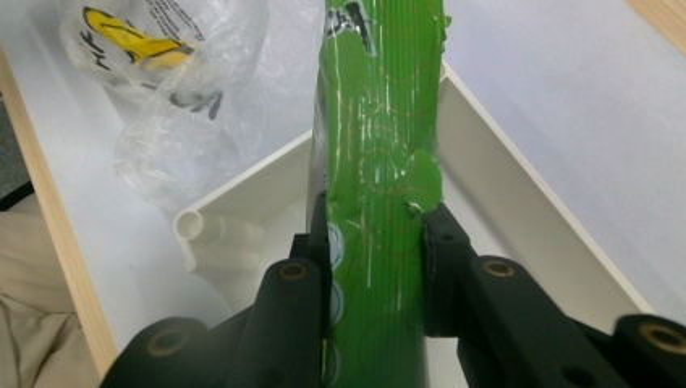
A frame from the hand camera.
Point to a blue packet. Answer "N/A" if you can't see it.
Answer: N/A
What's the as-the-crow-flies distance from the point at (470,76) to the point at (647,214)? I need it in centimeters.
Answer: 16.5cm
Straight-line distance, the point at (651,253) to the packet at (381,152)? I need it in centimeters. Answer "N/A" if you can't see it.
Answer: 27.2cm
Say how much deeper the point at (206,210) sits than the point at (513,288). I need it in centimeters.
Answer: 15.1cm
